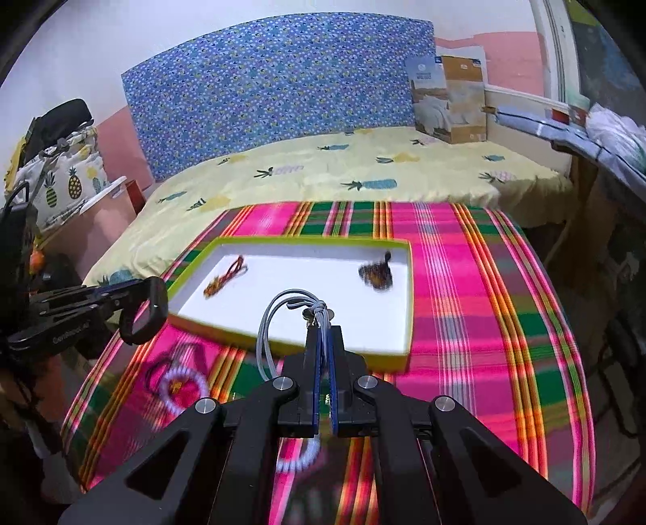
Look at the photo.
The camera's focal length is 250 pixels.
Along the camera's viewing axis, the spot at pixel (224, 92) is 1055mm out.
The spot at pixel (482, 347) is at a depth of 191mm.
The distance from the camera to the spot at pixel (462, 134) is 1058mm.
